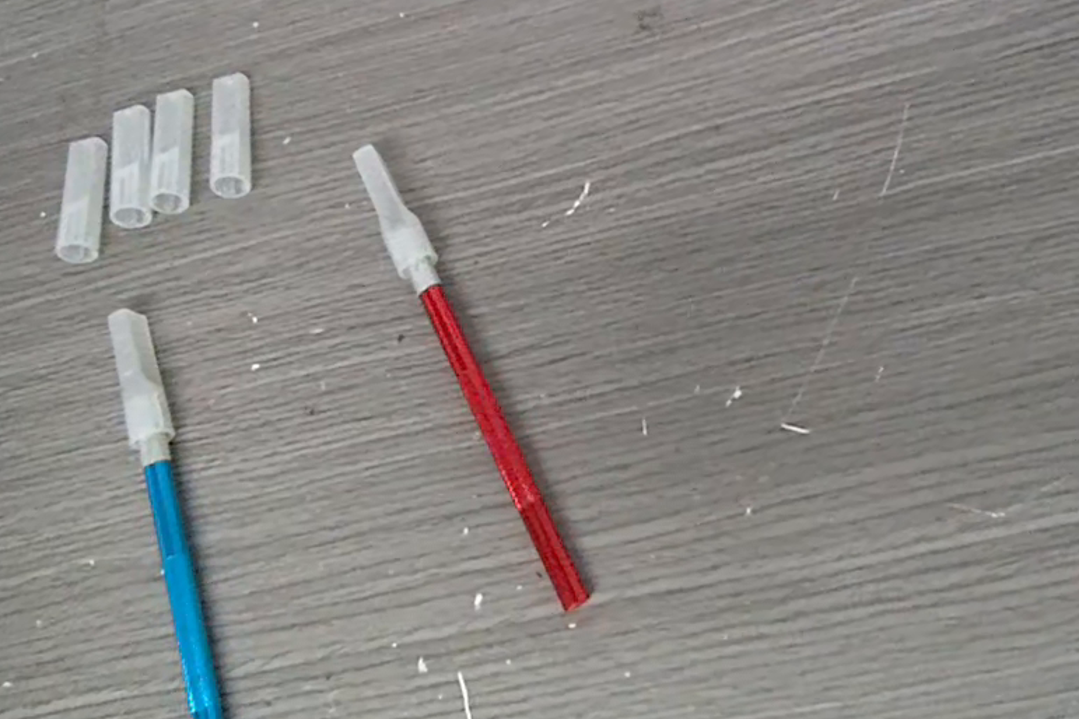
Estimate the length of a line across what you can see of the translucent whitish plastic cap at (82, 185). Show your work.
True span ≈ 4.3 cm
Edge pixels: (76, 263), (87, 137)
Apparent span = √((87 − 76)² + (263 − 137)²) = 126 px
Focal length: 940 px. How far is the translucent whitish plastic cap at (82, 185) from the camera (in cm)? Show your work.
Depth = focal length × true span ÷ apparent span = 940 × 4.3 ÷ 126 = 32.1 cm
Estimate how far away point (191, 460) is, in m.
0.286
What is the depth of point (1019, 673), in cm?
22.5
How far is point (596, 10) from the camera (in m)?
0.310
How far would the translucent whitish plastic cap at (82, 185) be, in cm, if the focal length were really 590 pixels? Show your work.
Depth = focal length × true span ÷ apparent span = 590 × 4.3 ÷ 126 = 20.1 cm
